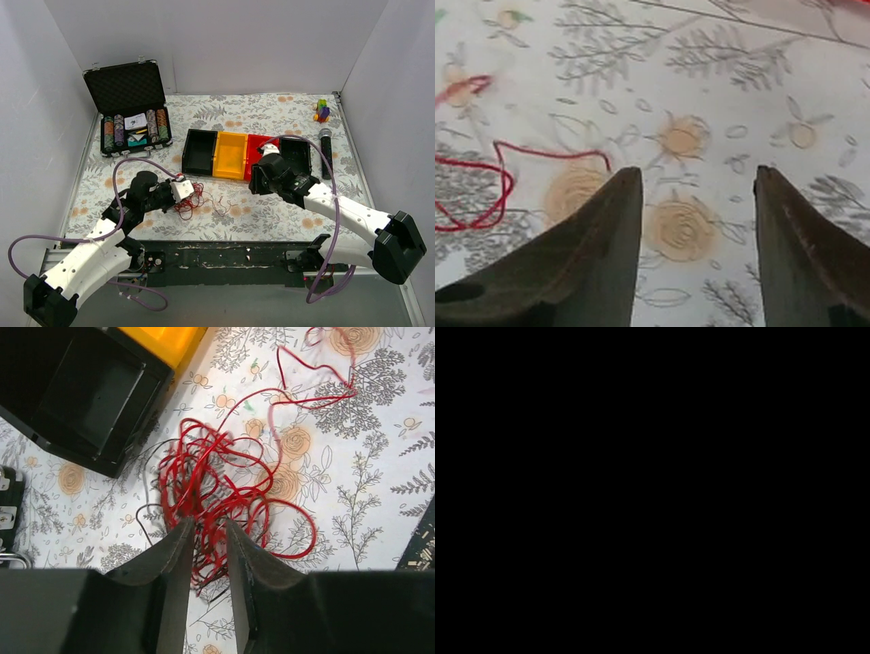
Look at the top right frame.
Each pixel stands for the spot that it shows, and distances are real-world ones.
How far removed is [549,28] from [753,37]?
0.283 ft

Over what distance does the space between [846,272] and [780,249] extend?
23 millimetres

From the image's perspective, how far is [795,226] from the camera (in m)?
0.10

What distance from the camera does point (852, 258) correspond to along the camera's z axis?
8.8cm

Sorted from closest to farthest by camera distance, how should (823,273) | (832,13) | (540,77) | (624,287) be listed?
(823,273)
(624,287)
(832,13)
(540,77)

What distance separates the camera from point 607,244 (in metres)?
0.10

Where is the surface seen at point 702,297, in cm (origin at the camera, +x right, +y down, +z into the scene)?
(2.1, 5.5, 25.7)

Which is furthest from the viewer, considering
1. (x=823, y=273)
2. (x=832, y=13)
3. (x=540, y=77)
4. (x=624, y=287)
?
(x=540, y=77)

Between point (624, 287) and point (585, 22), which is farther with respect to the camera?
point (585, 22)

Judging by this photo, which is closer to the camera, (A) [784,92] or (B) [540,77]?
(A) [784,92]

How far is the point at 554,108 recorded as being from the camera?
0.26m

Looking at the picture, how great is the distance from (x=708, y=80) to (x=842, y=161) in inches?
2.40

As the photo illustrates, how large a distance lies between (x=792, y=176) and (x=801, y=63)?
44 millimetres

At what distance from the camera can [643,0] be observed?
0.774ft

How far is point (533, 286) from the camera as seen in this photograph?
80 mm

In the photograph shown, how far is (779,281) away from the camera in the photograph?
0.11m

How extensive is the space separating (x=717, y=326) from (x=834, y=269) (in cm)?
18.2

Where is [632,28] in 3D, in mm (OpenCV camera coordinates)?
(-8, -54, 240)

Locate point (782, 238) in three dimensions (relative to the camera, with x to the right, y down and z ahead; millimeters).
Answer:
(22, 13, 102)

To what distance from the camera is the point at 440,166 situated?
0.28 metres

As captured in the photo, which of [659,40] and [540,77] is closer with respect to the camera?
[659,40]

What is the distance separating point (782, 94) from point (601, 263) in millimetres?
150

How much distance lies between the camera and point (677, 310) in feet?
0.86
